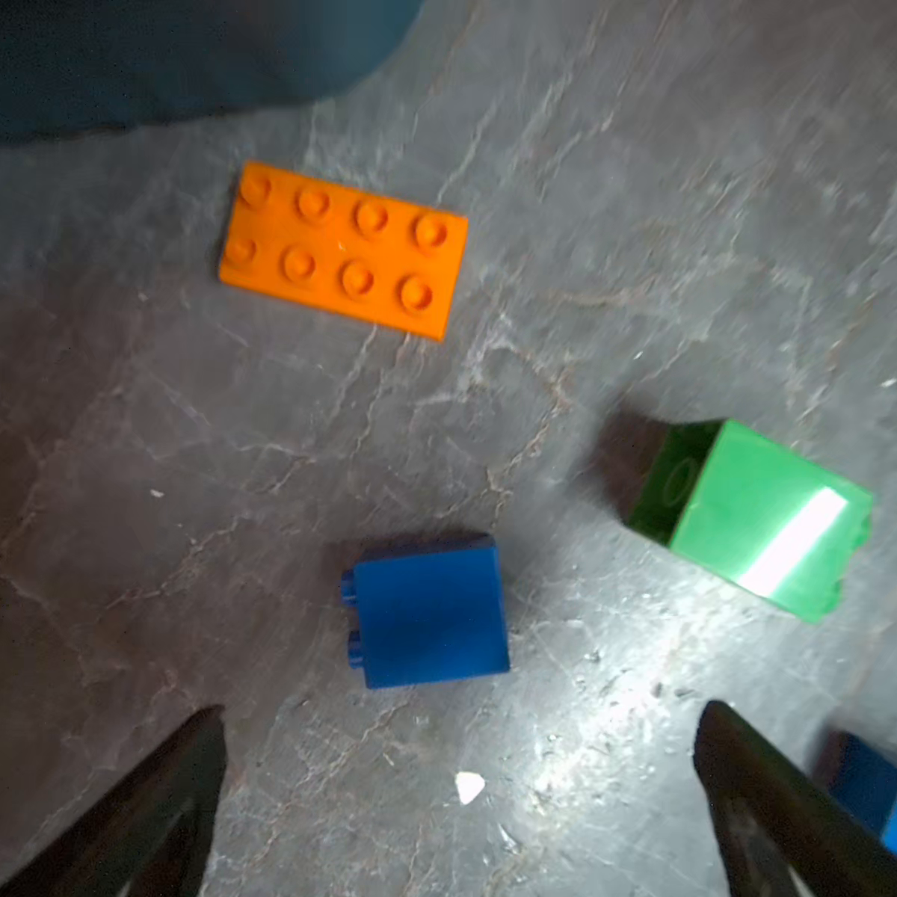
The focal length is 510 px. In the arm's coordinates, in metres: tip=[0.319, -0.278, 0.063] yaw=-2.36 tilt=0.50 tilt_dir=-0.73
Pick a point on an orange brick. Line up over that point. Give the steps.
Orange brick: at (354, 253)
Going straight down, the gripper lands at: (461, 658)
Gap right in the image ≈ -0.029 m
Gap up in the image ≈ 0.102 m
Image right, in the arm's axes = (cos(yaw), sin(yaw)) = (cos(-2.36), sin(-2.36)) = (-0.710, -0.704)
Image up, in the arm's axes = (-sin(yaw), cos(yaw)) = (0.704, -0.710)
Move = gap right · image right + gap up · image up = -0.029 · (-0.710, -0.704) + 0.102 · (0.704, -0.710) = (0.092, -0.052) m
Goal = tip + move = (0.319, -0.278) + (0.092, -0.052) = (0.411, -0.330) m
Length of the move = √(0.092² + (-0.052)²) = 0.106 m
Lined up before moving (within 0.02 m)? 0.106 ≥ 0.02, so no
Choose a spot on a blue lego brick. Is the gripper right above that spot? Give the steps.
Blue lego brick: at (429, 605)
Going straight down, the gripper lands at: (461, 658)
Gap right in the image ≈ -0.008 m
Gap up in the image ≈ 0.013 m
Image right, in the arm's axes = (cos(yaw), sin(yaw)) = (cos(-2.36), sin(-2.36)) = (-0.710, -0.704)
Image up, in the arm's axes = (-sin(yaw), cos(yaw)) = (0.704, -0.710)
Move = gap right · image right + gap up · image up = -0.008 · (-0.710, -0.704) + 0.013 · (0.704, -0.710) = (0.015, -0.004) m
Goal = tip + move = (0.319, -0.278) + (0.015, -0.004) = (0.334, -0.282) m
Length of the move = √(0.015² + (-0.004)²) = 0.016 m
Lined up (within 0.02 m)? 0.016 < 0.02, so yes
